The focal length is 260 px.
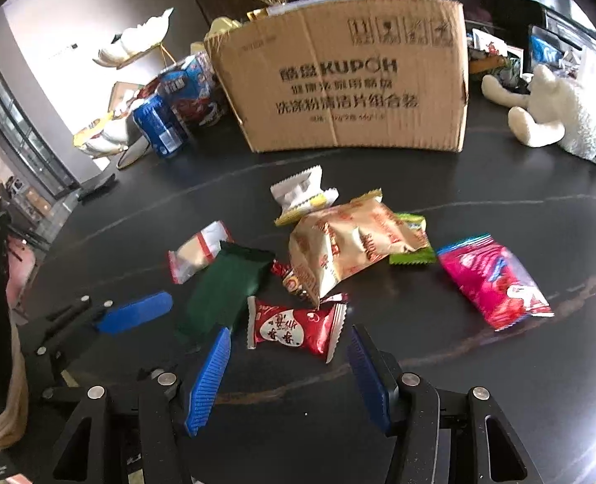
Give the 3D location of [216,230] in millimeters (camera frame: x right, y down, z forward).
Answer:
(-74, -11, 225)

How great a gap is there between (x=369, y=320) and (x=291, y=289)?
0.171ft

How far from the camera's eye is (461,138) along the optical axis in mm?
193

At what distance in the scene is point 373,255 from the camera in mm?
138

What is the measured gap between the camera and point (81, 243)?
1.075ft

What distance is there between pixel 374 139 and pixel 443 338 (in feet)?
0.618

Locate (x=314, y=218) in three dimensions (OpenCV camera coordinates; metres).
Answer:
(0.010, -0.014, 0.155)

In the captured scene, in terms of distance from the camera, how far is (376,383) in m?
0.074

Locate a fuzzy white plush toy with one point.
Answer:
(559,115)

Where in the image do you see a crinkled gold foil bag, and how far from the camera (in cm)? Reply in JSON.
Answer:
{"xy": [351, 244], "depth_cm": 13.7}

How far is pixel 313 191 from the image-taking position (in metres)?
0.190

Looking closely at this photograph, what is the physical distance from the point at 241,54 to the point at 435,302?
0.254 meters

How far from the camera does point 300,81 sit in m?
0.200

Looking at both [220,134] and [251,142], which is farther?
[220,134]

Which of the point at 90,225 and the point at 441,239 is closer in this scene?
the point at 441,239

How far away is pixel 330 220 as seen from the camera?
0.475 feet

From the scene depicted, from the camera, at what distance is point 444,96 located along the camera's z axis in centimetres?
16.7

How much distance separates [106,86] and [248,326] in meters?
2.614

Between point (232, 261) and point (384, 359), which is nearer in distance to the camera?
point (384, 359)
